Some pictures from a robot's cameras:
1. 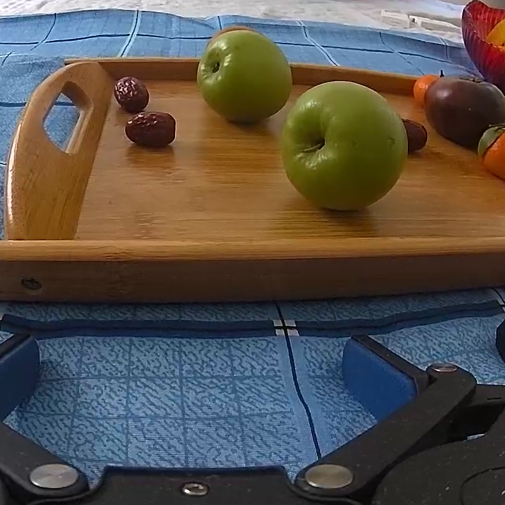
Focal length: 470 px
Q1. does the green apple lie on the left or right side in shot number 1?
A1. right

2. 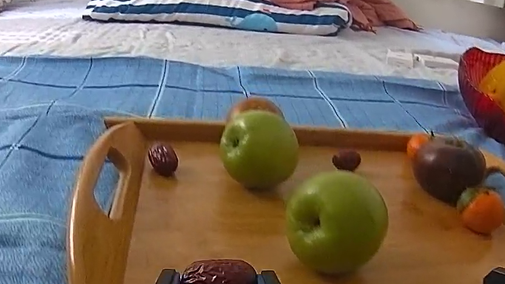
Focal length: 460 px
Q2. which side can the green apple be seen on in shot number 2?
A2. right

